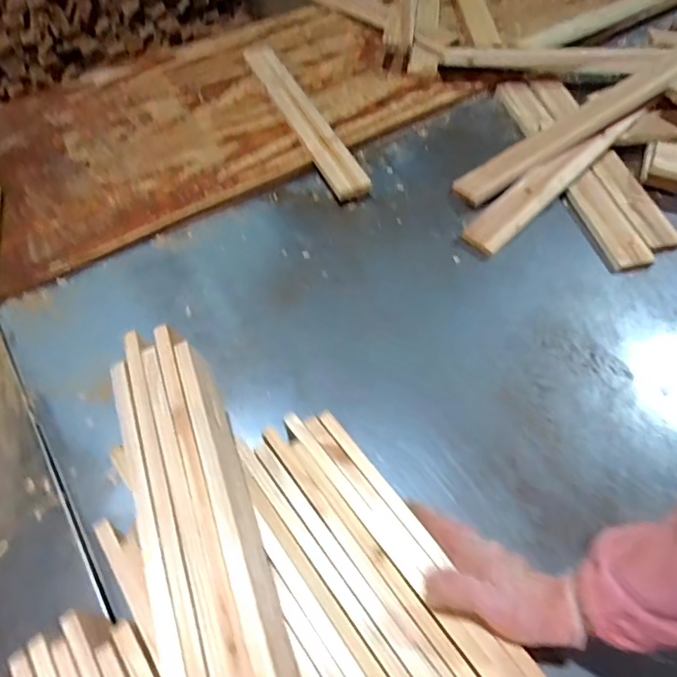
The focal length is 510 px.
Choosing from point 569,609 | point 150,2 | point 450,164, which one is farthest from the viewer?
point 150,2

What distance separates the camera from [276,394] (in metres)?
0.65

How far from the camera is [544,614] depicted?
0.42 meters

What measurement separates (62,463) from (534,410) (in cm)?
56.3

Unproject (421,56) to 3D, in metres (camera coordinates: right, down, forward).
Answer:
(0.163, -0.552, 1.004)

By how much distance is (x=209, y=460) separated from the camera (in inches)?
17.75

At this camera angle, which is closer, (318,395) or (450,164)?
(318,395)

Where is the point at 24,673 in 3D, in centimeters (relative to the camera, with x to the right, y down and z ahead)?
(-26.3, 28.1, 43.0)

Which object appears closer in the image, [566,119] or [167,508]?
[167,508]

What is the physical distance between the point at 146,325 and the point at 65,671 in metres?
0.40

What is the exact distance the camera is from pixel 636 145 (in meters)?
0.88

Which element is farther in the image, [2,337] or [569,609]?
[2,337]

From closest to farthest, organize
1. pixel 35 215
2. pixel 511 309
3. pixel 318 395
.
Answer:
pixel 318 395 → pixel 511 309 → pixel 35 215

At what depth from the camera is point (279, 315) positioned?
72.4cm

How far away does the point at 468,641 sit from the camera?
446 mm

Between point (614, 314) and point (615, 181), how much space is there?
0.28 metres

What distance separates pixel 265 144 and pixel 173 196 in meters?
0.19

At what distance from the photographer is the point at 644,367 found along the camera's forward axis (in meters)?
0.66

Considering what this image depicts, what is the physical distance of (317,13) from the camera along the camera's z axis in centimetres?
120.5

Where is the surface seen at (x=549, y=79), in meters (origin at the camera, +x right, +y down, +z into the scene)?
(0.404, -0.497, 0.982)

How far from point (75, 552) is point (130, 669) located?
165 millimetres

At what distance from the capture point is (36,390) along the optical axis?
64.0 centimetres

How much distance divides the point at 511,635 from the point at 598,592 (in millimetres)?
82
